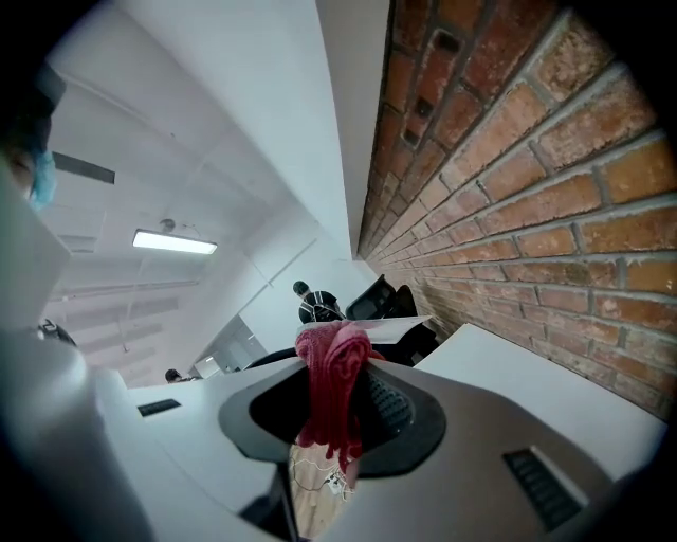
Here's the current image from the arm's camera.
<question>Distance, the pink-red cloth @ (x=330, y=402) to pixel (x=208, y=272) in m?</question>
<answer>3.96</answer>
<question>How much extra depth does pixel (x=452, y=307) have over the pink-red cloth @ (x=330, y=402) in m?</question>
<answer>0.57</answer>
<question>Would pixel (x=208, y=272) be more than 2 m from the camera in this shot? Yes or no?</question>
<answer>Yes</answer>
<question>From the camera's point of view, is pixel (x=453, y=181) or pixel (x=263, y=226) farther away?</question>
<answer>pixel (x=263, y=226)</answer>
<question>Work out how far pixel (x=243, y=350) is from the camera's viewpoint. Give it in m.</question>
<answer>3.08</answer>
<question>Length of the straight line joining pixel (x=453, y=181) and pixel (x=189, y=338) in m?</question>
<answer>4.97</answer>
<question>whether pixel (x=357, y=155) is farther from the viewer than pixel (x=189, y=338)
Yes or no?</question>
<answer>No</answer>
